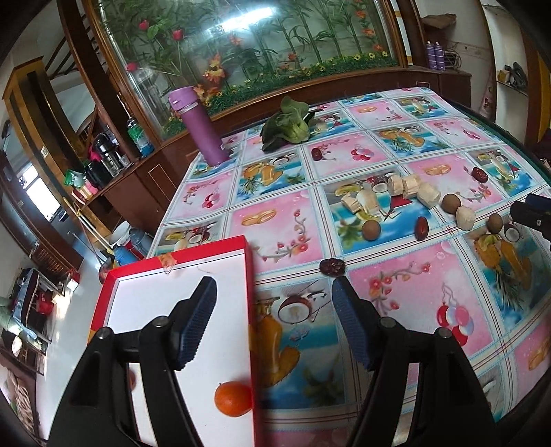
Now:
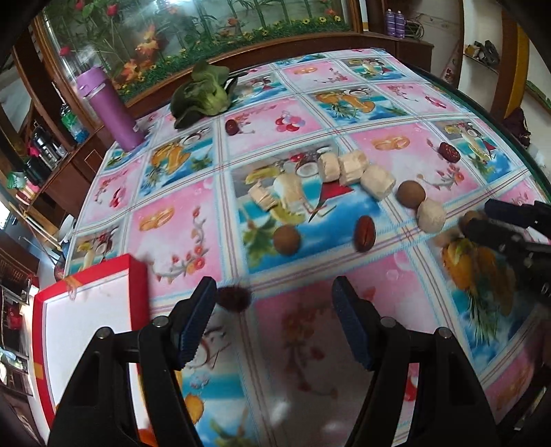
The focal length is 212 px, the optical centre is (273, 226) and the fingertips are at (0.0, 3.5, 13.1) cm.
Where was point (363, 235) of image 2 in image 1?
[421, 229]
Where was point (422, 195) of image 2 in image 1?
[458, 204]
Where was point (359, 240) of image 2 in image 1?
[418, 232]
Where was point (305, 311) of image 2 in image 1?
[385, 277]
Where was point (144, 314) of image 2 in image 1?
[252, 285]
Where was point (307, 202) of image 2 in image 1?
[381, 209]
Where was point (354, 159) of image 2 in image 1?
[413, 179]
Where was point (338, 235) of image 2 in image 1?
[403, 230]
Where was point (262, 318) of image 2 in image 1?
[354, 282]
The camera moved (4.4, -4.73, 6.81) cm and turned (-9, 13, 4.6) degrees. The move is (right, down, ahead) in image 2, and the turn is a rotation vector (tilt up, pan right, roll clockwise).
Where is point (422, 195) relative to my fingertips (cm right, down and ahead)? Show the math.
In image 1: (458, 204)
Lens distortion: too large to triangulate
Depth ≈ 14.5 cm
Right of the camera ≈ 12.5 cm
Down from the camera ≈ -2.6 cm
From the fingertips = (right, down, depth) - fingertips = (12.5, -2.6, 14.5) - (0.0, 3.5, 13.1) = (12.5, -6.1, 1.4) cm
Between the fingers? no
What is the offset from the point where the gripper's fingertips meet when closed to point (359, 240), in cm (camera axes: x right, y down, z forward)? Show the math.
In image 1: (418, 232)
Lens distortion: large, but it mostly cancels out here
Without the rotation = (418, 232) rotated by (9, -13, -4.6) degrees = (356, 191)
Disparity in y = 191 - 240 = -49 px
Pixels from centre = 191 - 226 = -35 px
Depth = (focal length × move down - pixels from centre × move ahead) / disparity = (212 × (-4.73) - (-35) × 6.81) / (-49) = (-1002.76 - (-238.35)) / (-49) = -764.41 / (-49) = 15.6 cm
Right of the camera ≈ 6.7 cm
Down from the camera ≈ 1.1 cm
From the fingertips = (right, down, depth) - fingertips = (6.7, 1.1, 15.6) - (0.0, 3.5, 13.1) = (6.7, -2.4, 2.5) cm
Between the fingers? no
